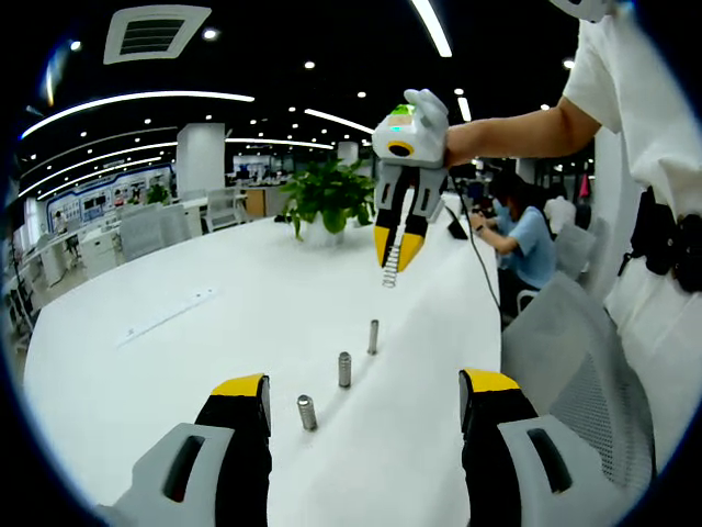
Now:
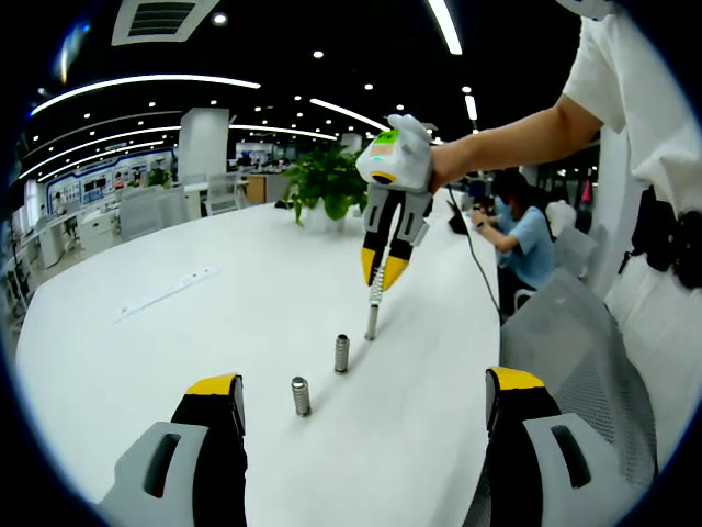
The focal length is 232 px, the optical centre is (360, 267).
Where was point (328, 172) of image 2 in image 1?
[325, 187]
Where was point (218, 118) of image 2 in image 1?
[214, 132]
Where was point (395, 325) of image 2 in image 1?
[397, 338]
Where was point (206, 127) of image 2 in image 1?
[203, 142]
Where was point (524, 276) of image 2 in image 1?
[526, 276]
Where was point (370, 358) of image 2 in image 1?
[373, 372]
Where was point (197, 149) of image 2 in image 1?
[195, 165]
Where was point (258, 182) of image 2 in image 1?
[257, 196]
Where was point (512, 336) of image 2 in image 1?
[514, 341]
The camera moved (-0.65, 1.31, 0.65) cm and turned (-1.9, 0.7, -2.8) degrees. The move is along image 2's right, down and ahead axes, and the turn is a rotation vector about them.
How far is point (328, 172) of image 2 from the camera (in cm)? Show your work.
Match in image 1: (325, 187)
Lens distortion: small
With the camera's turn undone = (325, 187) rotated by (1.9, -0.7, 2.8) degrees = (326, 176)
Shift in y = 176 - 172 = 4 px, too small to triangulate
Depth by eye ~ 67.1 cm
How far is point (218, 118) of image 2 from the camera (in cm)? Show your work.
Match in image 1: (214, 132)
Lens distortion: too large to triangulate
Depth by eye ~ 397.5 cm
